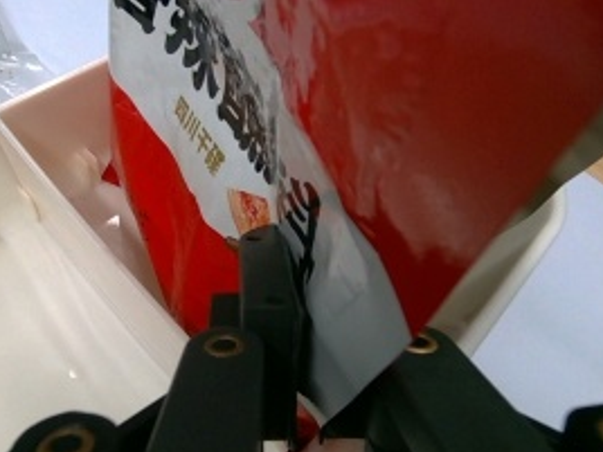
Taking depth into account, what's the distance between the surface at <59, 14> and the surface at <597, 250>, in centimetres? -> About 29.3 cm apart.
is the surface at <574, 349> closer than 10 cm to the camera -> no
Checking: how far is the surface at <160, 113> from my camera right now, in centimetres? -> About 11.7 cm.
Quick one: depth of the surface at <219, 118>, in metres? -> It's roughly 0.092 m from the lens.
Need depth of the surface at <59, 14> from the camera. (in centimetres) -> It's roughly 24.1 cm from the lens.
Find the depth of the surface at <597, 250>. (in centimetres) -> Estimated at 25.1 cm.
